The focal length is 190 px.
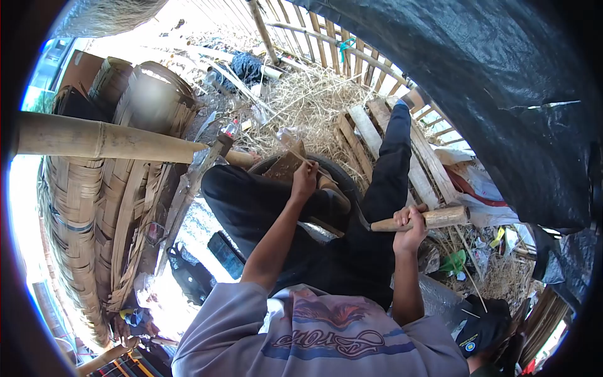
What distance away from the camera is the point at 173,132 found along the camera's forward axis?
0.526 metres

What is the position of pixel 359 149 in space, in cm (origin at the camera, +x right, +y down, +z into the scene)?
(22.8, -16.0, 84.3)

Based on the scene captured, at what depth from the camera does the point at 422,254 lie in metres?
0.974

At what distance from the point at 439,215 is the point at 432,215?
0.059ft

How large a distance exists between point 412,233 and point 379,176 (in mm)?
272

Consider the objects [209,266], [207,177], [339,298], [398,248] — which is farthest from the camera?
[209,266]

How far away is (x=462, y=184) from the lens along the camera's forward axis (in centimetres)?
80.7

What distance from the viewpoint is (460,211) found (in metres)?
0.252

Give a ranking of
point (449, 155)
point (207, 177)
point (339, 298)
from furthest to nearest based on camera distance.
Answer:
point (449, 155) → point (207, 177) → point (339, 298)

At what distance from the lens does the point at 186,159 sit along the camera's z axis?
56.3 cm

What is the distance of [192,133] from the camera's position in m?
1.271

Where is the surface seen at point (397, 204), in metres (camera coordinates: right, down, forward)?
(0.246, 0.054, 0.494)

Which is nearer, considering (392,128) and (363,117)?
(392,128)

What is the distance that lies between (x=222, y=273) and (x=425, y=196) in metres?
0.892

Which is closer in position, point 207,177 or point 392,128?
point 207,177

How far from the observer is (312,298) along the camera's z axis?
30.9cm

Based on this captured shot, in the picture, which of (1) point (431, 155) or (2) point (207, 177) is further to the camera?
(1) point (431, 155)

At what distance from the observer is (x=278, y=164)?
735 millimetres

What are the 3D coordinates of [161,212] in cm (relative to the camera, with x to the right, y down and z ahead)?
(-66.7, 12.5, 68.3)

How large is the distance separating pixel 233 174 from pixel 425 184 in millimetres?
771

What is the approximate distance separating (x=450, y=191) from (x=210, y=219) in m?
1.028

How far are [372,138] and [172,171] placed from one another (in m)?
0.890

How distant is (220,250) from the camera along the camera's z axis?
59.7 centimetres
